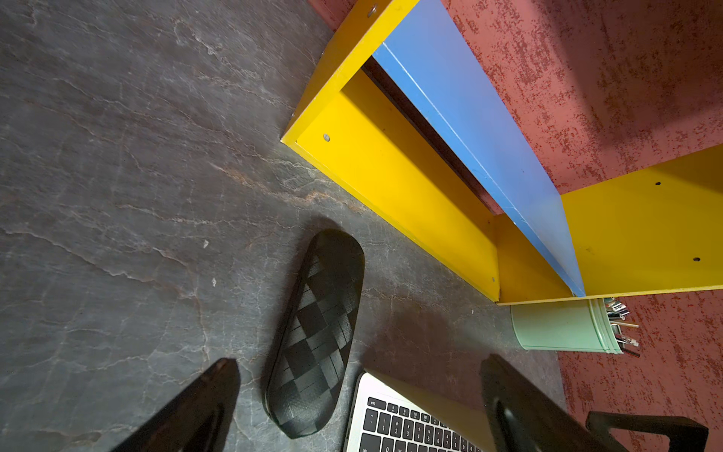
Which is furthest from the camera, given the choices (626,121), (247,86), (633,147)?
(633,147)

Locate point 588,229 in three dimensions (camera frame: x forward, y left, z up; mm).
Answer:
(459, -414, -9)

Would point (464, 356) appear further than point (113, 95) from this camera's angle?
Yes

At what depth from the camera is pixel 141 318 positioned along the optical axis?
166mm

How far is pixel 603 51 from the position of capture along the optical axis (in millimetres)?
376

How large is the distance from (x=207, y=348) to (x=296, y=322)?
0.06 meters

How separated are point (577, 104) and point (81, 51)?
64.2 cm

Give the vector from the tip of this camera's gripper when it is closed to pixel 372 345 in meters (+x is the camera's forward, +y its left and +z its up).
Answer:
(0.191, -0.016, -0.077)

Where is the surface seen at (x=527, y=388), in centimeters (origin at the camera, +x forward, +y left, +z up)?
(7.4, -4.9, -4.5)

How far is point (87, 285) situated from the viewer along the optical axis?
15.4 cm

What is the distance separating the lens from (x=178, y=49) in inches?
9.02

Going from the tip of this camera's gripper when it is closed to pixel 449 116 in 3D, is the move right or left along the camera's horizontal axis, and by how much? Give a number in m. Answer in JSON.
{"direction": "right", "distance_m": 0.079}

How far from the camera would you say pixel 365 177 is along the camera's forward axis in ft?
1.10

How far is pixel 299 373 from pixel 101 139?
0.686 feet

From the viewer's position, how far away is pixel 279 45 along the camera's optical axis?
0.31 m

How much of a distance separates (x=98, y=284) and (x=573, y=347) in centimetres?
68.4

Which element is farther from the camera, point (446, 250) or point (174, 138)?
point (446, 250)

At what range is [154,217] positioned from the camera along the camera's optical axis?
0.18 m

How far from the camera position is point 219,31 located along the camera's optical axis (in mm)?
263

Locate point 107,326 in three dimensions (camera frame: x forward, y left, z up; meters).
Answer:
(0.155, 0.154, -0.058)

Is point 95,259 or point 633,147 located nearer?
point 95,259

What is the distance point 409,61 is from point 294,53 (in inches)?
7.82

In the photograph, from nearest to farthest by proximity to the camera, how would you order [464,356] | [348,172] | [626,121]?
[348,172], [464,356], [626,121]

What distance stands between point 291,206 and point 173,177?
10.0 centimetres

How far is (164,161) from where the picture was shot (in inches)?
7.83

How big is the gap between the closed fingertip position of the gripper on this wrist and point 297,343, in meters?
0.12

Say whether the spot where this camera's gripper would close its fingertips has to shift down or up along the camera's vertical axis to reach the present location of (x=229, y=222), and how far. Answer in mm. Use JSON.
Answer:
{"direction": "up", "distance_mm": 52}
